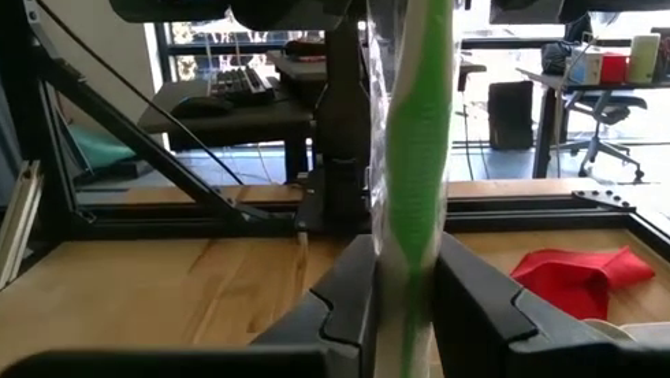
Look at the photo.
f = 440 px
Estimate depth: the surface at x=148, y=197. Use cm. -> 66.8
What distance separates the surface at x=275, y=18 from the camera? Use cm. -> 11.4
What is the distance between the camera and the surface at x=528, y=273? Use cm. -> 41.0
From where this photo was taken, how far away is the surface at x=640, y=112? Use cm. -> 308.1
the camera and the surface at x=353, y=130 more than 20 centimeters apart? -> yes
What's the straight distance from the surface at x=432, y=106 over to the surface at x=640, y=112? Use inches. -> 149.3
